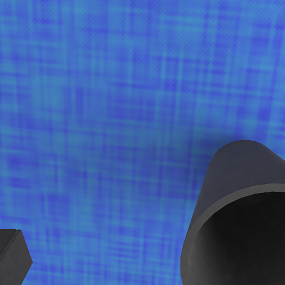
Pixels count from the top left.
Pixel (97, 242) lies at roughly 23.4 centimeters from the camera.
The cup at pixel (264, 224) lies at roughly 17.7 centimeters from the camera.
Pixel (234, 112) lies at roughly 18.9 centimeters from the camera.
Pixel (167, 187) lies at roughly 21.2 centimeters from the camera.
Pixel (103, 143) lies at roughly 21.2 centimeters from the camera.
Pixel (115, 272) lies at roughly 23.8 centimeters from the camera.
